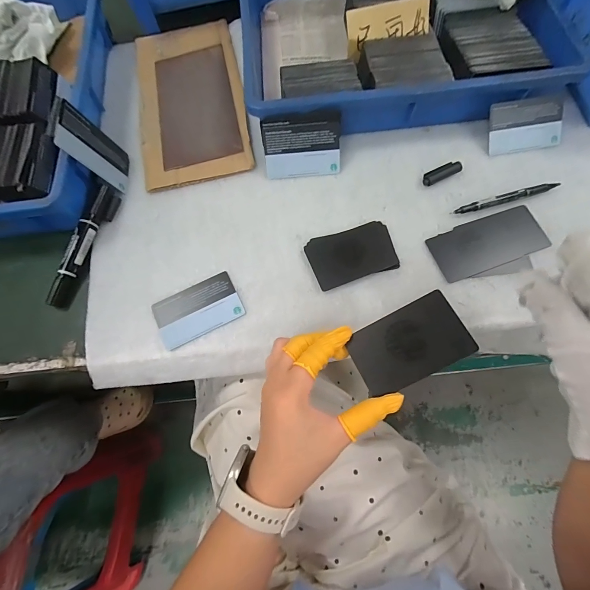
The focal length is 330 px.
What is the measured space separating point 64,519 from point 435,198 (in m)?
1.206

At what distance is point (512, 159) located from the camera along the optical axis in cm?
37.8

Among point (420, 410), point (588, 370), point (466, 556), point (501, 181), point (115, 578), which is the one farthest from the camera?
point (420, 410)

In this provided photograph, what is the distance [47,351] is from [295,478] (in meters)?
0.279

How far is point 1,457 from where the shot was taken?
1.530 ft

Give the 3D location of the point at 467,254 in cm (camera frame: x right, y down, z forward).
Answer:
(18.1, -4.2, 34.2)

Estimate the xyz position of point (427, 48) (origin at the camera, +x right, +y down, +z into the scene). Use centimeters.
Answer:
(14.9, -27.9, 36.9)

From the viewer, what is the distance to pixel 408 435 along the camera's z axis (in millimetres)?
1010

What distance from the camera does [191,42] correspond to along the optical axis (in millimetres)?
460

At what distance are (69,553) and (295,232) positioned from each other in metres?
1.100

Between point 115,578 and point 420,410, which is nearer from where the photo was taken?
point 115,578

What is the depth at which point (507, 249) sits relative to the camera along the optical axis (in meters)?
0.340

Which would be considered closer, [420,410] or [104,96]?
[104,96]

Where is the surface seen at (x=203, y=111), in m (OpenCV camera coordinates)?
(-0.117, -0.235, 0.418)

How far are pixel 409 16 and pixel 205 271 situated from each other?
36.7 centimetres

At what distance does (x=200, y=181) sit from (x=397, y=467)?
0.382 metres

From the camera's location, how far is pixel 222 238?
36.3 cm

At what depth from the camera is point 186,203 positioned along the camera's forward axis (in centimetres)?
37.9

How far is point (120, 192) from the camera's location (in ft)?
1.251

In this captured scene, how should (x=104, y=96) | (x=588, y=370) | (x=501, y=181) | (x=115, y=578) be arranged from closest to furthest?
(x=588, y=370) → (x=501, y=181) → (x=104, y=96) → (x=115, y=578)

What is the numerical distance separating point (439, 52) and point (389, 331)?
33.1 cm

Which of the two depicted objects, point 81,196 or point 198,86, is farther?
point 198,86

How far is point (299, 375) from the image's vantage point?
9.30 inches
